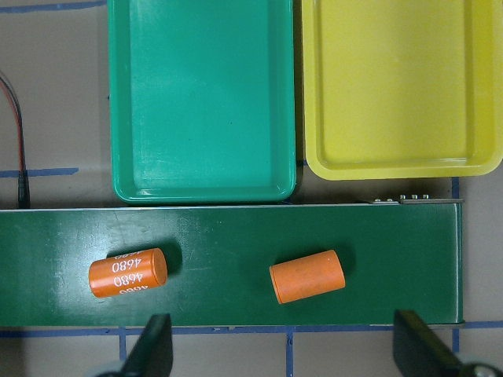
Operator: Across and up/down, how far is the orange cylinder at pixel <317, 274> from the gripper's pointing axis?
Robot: 0.063 m right, 0.073 m down.
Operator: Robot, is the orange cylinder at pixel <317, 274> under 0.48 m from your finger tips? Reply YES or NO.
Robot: YES.
